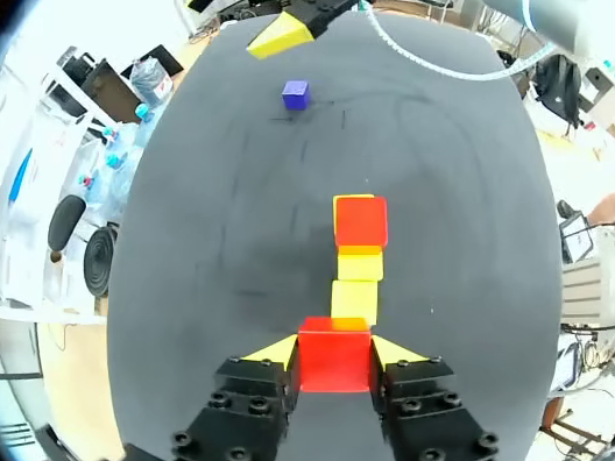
- Checking: how far is the red cube near (334,359) from my camera right now?
A) 9.5 centimeters
B) 6.0 centimeters
- A)
- Checking: how far is the point at (238,139) from my camera right now?
A) 32.3 centimeters
B) 122.9 centimeters
C) 63.0 centimeters
- A)
- Checking: how far is the point at (256,341) from my camera right now?
A) 24.3 centimeters
B) 37.5 centimeters
- A)
- Checking: how far is the point at (168,82) from my camera right now?
A) 295.9 centimeters
B) 143.9 centimeters
- B)
